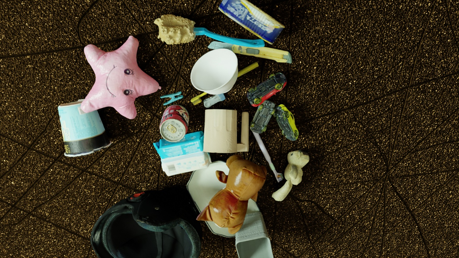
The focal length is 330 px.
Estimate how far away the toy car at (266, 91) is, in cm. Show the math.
Endpoints: (248, 101), (285, 76)
True size ≈ 10.8 cm
Apparent size = √((285 - 248)² + (101 - 76)²) = 45 px
Distance from the camera = focal length · true size / apparent size = 330 · 10.8 / 45 = 79.2 cm
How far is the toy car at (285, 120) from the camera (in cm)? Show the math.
Endpoints: (279, 105), (295, 140)
True size ≈ 10.0 cm
Apparent size = √((295 - 279)² + (140 - 105)²) = 38 px
Distance from the camera = focal length · true size / apparent size = 330 · 10.0 / 38 = 86.8 cm
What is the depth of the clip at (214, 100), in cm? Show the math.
Endpoints: (203, 105), (224, 94)
True size ≈ 5.7 cm
Apparent size = √((224 - 203)² + (105 - 94)²) = 24 px
Distance from the camera = focal length · true size / apparent size = 330 · 5.7 / 24 = 78.4 cm
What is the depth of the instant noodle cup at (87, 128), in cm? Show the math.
Endpoints: (76, 101), (89, 153)
True size ≈ 13.2 cm
Apparent size = √((89 - 76)² + (153 - 101)²) = 54 px
Distance from the camera = focal length · true size / apparent size = 330 · 13.2 / 54 = 80.7 cm
